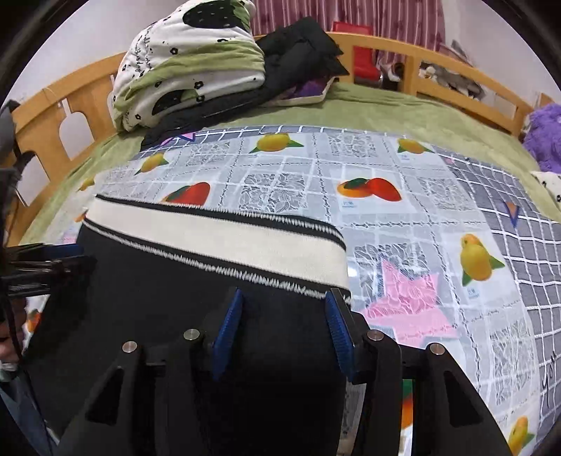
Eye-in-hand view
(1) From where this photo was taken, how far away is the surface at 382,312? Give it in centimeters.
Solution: About 16.0 centimeters.
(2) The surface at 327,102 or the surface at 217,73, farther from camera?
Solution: The surface at 327,102.
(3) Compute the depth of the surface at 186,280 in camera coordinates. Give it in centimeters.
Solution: About 12.9 centimeters.
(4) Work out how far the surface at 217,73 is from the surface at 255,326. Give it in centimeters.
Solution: About 55.8 centimeters.
